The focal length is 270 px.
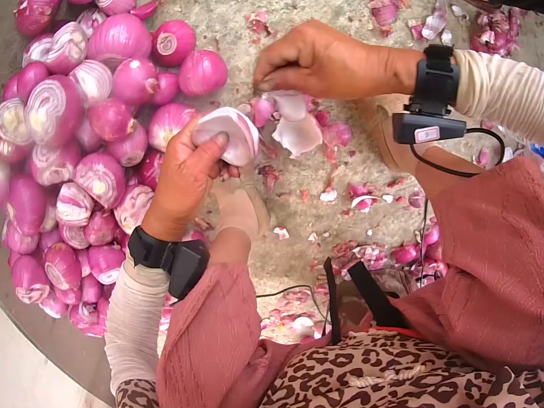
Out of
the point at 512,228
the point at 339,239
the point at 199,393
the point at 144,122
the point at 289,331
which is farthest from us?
the point at 289,331

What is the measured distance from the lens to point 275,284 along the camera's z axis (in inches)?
26.46

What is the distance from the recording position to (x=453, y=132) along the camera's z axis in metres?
0.197

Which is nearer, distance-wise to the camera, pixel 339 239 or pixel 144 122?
pixel 144 122

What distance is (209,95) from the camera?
427 millimetres

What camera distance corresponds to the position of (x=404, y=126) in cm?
20.6

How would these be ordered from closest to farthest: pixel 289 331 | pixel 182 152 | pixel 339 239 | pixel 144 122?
pixel 182 152
pixel 144 122
pixel 339 239
pixel 289 331

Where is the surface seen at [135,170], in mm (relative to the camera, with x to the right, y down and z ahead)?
(-258, -61, 449)

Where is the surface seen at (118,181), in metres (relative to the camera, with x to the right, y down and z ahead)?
(-0.232, -0.032, 0.351)

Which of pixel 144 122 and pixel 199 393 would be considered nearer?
pixel 199 393

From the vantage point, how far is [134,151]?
0.368 meters

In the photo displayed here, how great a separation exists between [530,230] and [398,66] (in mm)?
165

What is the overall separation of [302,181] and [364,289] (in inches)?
9.05

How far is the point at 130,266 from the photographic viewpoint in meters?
0.266

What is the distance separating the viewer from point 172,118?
379 mm

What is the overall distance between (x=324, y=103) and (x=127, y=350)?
0.461m

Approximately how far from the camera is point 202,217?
56.6 cm

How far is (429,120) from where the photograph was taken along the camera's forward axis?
19.6 centimetres

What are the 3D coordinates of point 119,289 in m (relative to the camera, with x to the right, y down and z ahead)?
(-0.182, 0.098, 0.262)

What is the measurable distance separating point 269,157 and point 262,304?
458 millimetres

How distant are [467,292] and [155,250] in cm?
30.1

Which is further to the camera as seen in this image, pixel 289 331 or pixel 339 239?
pixel 289 331

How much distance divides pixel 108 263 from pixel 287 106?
1.303 ft
